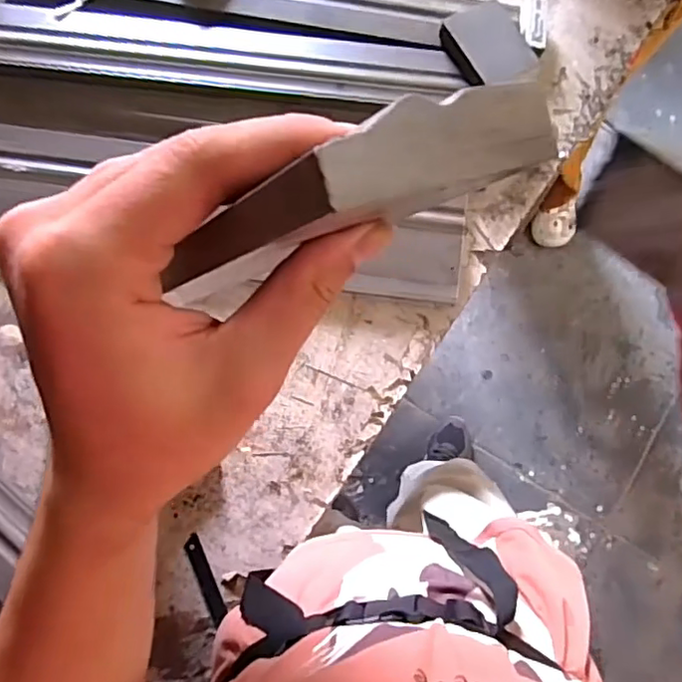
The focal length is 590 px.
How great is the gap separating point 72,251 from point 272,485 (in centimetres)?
52.2

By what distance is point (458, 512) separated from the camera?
2.133ft

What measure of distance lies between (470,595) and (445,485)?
31.0 cm

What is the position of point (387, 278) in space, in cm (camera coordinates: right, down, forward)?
(5.3, -6.9, 66.1)

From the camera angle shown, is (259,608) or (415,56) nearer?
(259,608)

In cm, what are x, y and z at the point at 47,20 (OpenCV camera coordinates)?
(-33.4, -36.5, 69.8)

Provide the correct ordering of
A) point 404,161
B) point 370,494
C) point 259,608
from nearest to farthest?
point 404,161
point 259,608
point 370,494

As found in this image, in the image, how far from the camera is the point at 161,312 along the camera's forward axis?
0.516ft

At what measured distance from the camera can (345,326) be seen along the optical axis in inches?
26.13

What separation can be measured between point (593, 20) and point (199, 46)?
1.584 ft

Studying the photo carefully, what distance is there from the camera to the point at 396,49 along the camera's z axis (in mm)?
689

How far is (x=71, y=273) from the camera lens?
5.52 inches

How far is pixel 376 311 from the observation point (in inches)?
26.15

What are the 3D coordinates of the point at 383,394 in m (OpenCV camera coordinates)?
(0.048, 0.060, 0.648)

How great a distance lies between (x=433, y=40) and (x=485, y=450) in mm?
1076

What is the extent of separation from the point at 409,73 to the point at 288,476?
0.47 metres

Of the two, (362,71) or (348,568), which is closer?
(348,568)

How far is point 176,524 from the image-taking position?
2.054ft

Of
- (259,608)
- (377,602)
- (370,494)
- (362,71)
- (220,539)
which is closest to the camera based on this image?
(377,602)

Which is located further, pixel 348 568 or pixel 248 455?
pixel 248 455

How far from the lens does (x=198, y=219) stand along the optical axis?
0.15 metres

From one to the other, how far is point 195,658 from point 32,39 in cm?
70.1

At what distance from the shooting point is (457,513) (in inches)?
25.51
